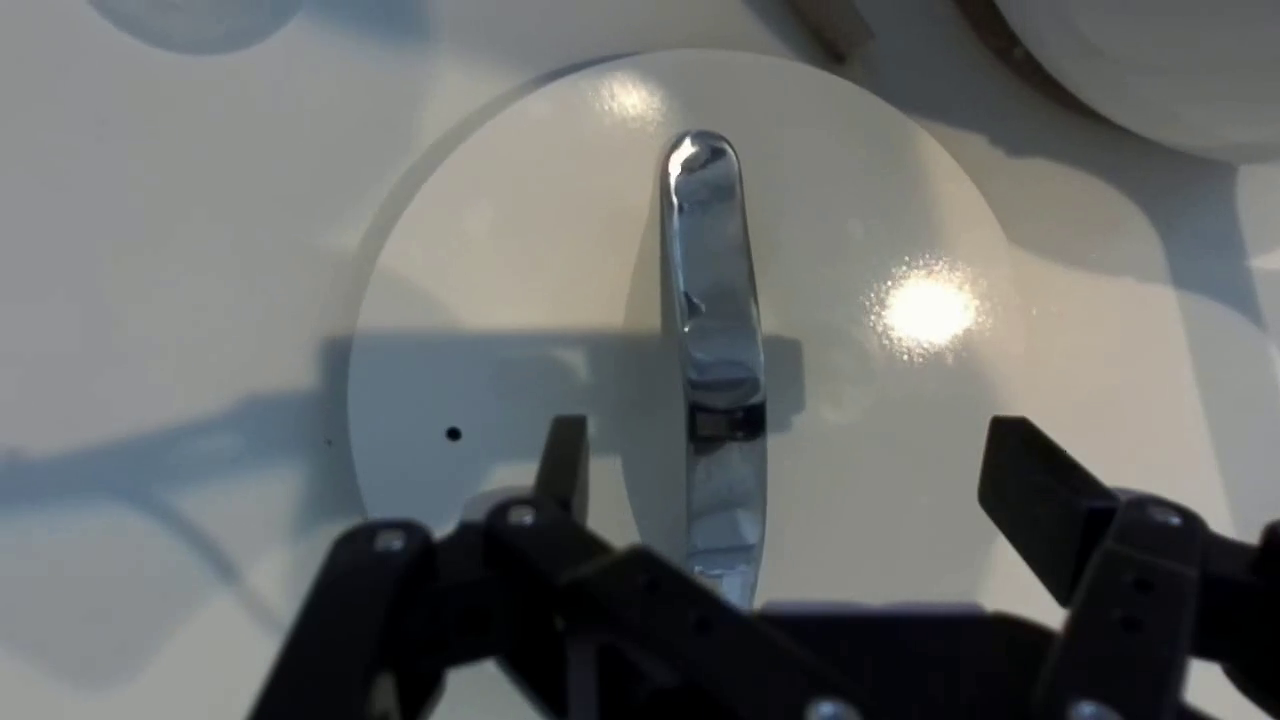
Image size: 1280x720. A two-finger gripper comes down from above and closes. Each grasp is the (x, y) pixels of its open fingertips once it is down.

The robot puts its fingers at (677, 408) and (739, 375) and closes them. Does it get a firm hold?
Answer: No

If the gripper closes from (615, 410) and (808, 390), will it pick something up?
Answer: Yes

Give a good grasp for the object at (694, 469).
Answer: [[634, 380], [787, 369]]

